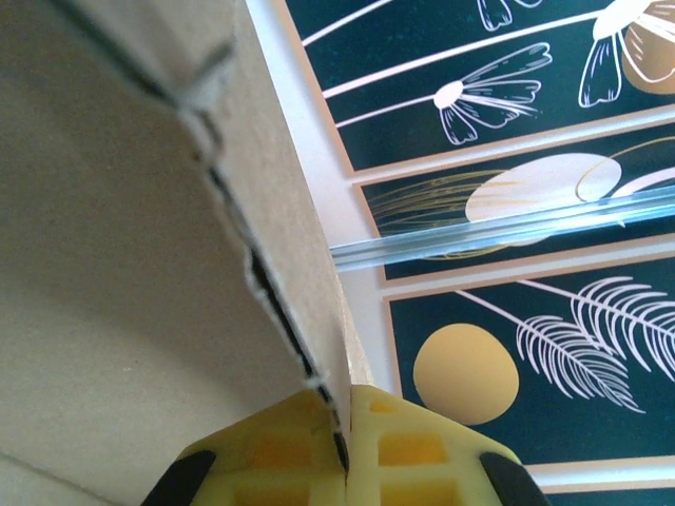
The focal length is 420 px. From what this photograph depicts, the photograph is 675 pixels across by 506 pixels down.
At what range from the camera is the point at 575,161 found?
2.060ft

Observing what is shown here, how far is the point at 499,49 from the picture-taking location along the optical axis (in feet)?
1.366

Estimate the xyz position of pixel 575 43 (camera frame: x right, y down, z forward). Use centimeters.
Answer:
(24.3, -21.5, 41.9)

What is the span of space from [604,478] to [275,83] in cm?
74.2

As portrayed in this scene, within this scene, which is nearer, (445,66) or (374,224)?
(445,66)

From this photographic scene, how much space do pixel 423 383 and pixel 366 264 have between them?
0.832 ft

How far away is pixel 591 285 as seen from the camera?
2.438ft

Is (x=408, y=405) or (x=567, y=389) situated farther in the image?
(x=567, y=389)

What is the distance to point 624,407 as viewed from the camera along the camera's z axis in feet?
2.191

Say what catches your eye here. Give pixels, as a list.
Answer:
- cardboard wall (128, 211)

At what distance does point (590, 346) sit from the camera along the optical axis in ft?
2.334

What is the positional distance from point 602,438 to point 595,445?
17mm

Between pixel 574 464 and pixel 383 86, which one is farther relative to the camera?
pixel 574 464

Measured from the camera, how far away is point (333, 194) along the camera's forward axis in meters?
0.657

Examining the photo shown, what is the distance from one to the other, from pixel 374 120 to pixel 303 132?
88 millimetres

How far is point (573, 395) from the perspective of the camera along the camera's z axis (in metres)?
0.692

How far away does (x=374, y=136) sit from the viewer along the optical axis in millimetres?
531

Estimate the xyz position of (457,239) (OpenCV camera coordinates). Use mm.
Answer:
(238, -31, 817)
